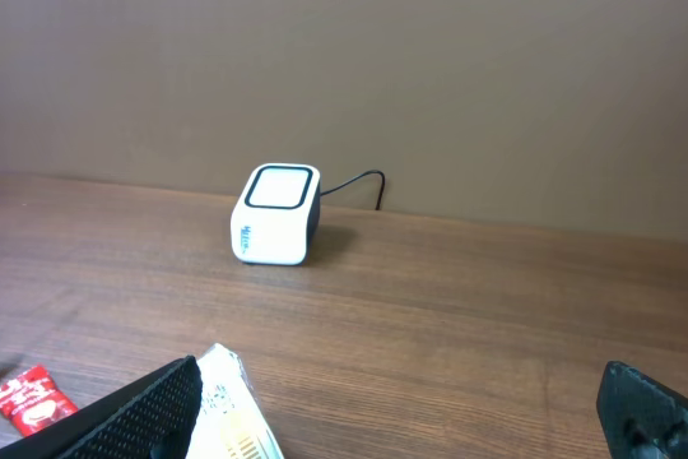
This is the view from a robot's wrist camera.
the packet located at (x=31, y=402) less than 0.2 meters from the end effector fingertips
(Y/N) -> N
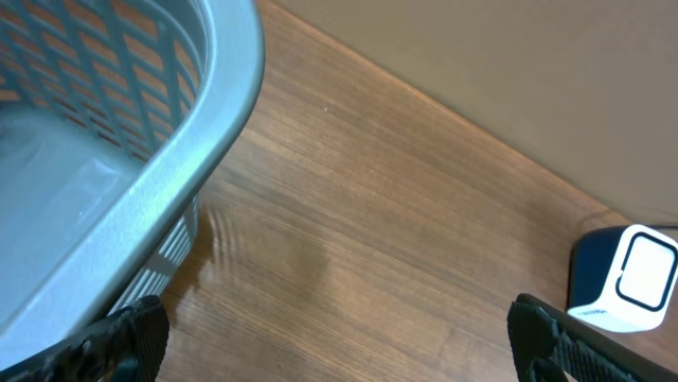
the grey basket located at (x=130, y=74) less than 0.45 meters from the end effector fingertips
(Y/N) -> Y
